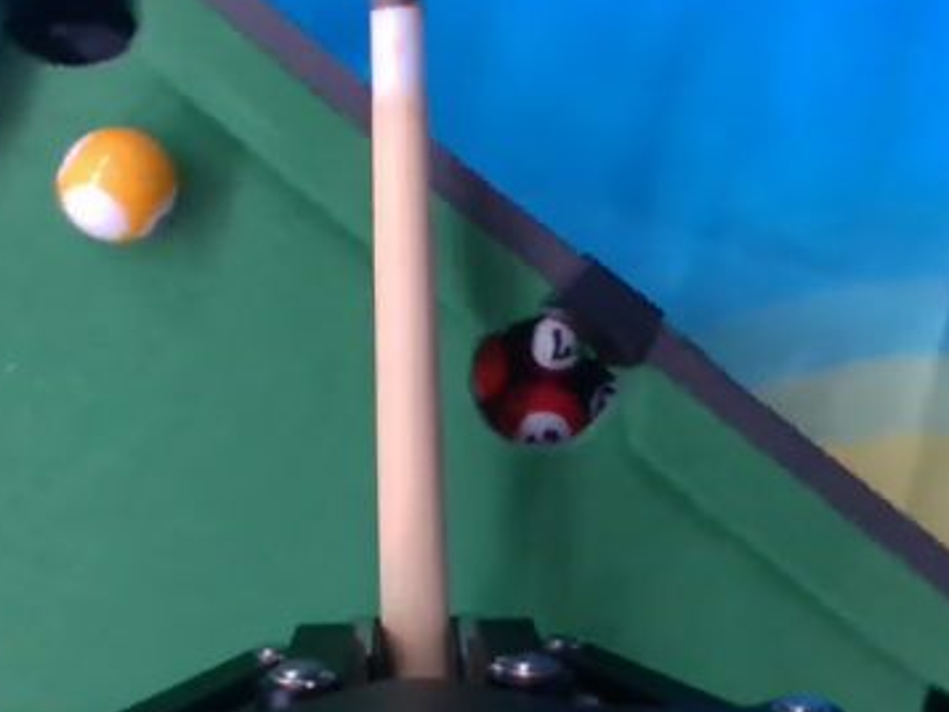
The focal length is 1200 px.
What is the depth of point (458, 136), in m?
0.33
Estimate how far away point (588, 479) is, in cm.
29.1
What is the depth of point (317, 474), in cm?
29.1
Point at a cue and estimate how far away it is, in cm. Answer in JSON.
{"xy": [408, 320], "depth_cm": 17.6}
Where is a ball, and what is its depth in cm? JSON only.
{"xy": [118, 181], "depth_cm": 25.2}
